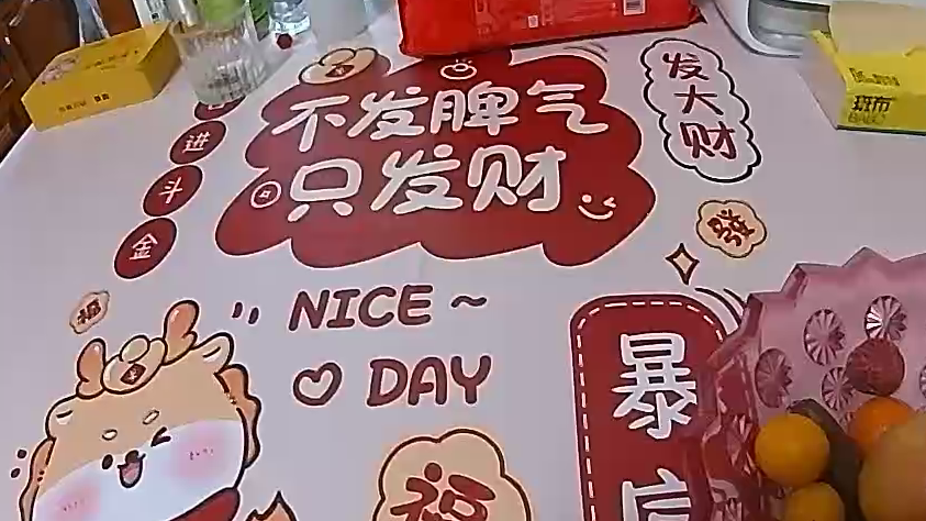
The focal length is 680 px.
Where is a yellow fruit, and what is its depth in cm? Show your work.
Position in the image: (791, 451)
Edge pixels: (765, 476), (817, 424)
Size in pixels = √((817 - 765)² + (476 - 424)²) = 74 px
Real size ≈ 3.2 cm
Depth = focal length · real size / size in pixels = 680 · 3.2 / 74 = 29.4 cm
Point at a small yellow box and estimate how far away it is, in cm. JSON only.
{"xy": [126, 69], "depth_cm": 56.2}
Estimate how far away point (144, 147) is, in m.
0.536
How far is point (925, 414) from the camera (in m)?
0.260
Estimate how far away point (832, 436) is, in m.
0.299
